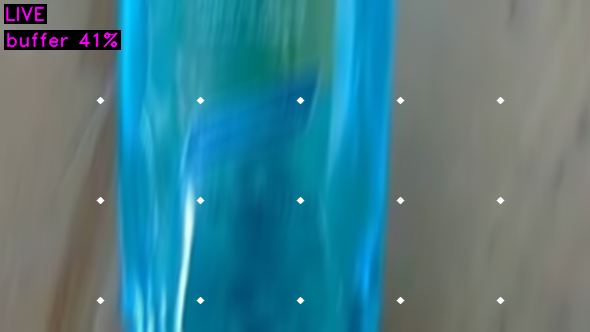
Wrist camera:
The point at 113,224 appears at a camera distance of 10.8 centimeters.
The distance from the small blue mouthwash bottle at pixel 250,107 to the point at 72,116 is 3.5 centimeters.
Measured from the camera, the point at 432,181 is 11.6 centimeters away.
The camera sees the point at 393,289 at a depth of 11.5 centimeters.
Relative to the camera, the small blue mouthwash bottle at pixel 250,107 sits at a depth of 8.7 centimeters.
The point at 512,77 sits 11.8 centimeters from the camera.
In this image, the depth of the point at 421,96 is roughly 11.6 centimeters.
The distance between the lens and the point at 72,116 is 10.7 centimeters.
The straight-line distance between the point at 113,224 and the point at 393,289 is 4.6 centimeters.
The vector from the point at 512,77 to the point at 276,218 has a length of 5.0 centimeters.
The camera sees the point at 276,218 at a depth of 8.9 centimeters.
